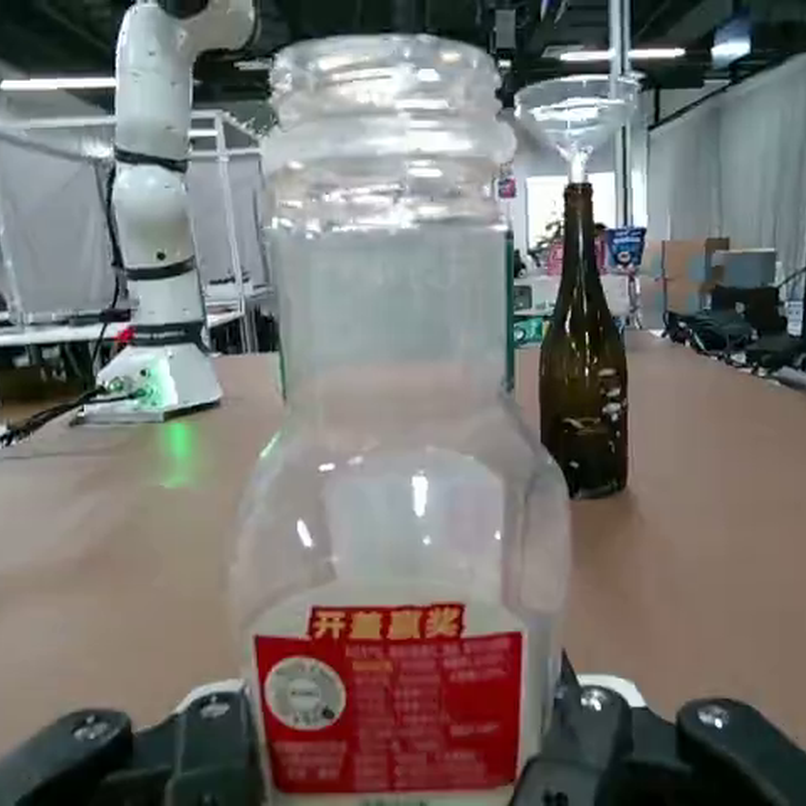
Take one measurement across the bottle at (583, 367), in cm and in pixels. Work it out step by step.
True size ≈ 29.3 cm
Edges: (583, 183), (583, 497)
Size in the image = 497 − 183 = 314 px
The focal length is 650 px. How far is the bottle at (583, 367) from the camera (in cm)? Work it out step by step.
Distance from the camera = focal length × true size ÷ size in the image = 650 × 29.3 ÷ 314 = 60.7 cm
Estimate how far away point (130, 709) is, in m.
0.367
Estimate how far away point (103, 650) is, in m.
0.425
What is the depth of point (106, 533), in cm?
61.5
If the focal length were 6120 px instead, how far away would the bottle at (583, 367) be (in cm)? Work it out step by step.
Distance from the camera = focal length × true size ÷ size in the image = 6120 × 29.3 ÷ 314 = 571.1 cm
